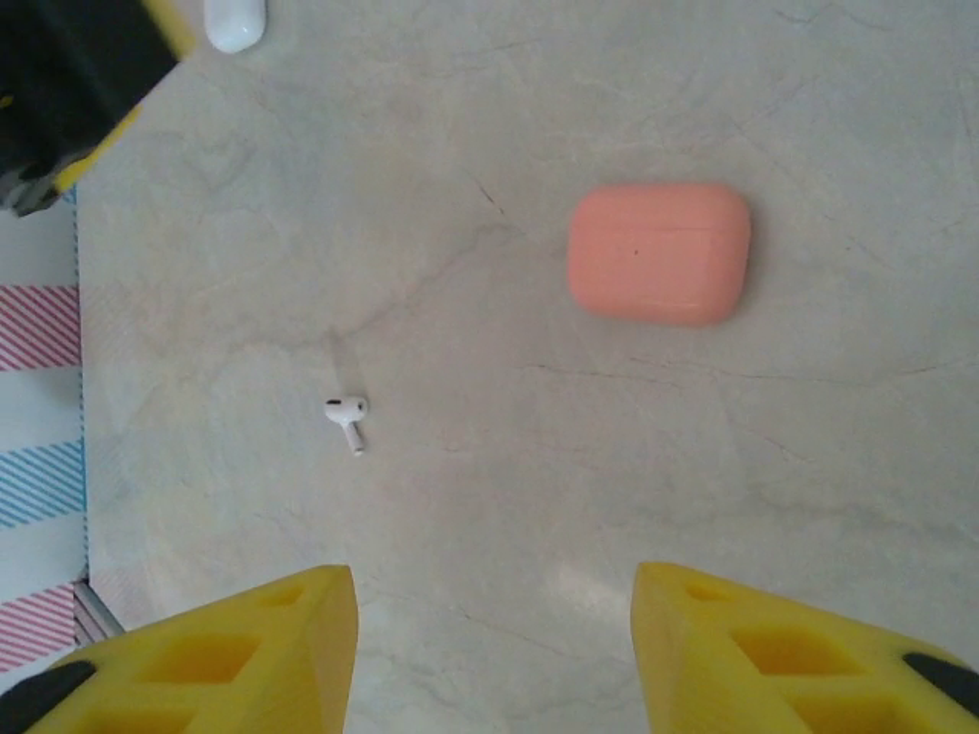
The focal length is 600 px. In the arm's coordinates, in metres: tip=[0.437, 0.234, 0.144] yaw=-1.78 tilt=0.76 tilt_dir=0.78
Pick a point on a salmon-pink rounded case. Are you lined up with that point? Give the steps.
Salmon-pink rounded case: pixel (658, 254)
Going straight down, the gripper lands at: (741, 451)
Offset right in the image ≈ -0.020 m
Offset up in the image ≈ 0.063 m
Image right, in the arm's axes = (cos(yaw), sin(yaw)) = (cos(-1.78), sin(-1.78)) = (-0.208, -0.978)
Image up, in the arm's axes = (-sin(yaw), cos(yaw)) = (0.978, -0.208)
Move = offset right × image right + offset up × image up = -0.020 × (-0.208, -0.978) + 0.063 × (0.978, -0.208) = (0.066, 0.006) m
Goal = tip + move = (0.437, 0.234) + (0.066, 0.006) = (0.503, 0.240) m
Distance to move = √(0.066² + 0.006²) = 0.066 m
Lined up (within 0.02 m)? 0.066 ≥ 0.02, so no
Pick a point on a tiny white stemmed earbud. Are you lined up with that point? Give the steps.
Tiny white stemmed earbud: pixel (348, 421)
Going straight down, the gripper lands at: (741, 451)
Offset right in the image ≈ -0.197 m
Offset up in the image ≈ -0.007 m (as if seen from straight overhead; perspective puts the point's pixel above the landing spot)
Image right, in the arm's axes = (cos(yaw), sin(yaw)) = (cos(-1.78), sin(-1.78)) = (-0.208, -0.978)
Image up, in the arm's axes = (-sin(yaw), cos(yaw)) = (0.978, -0.208)
Move = offset right × image right + offset up × image up = -0.197 × (-0.208, -0.978) + (-0.007) × (0.978, -0.208) = (0.034, 0.194) m
Goal = tip + move = (0.437, 0.234) + (0.034, 0.194) = (0.471, 0.428) m
Distance to move = √(0.034² + 0.194²) = 0.197 m
Lined up (within 0.02 m)? 0.197 ≥ 0.02, so no
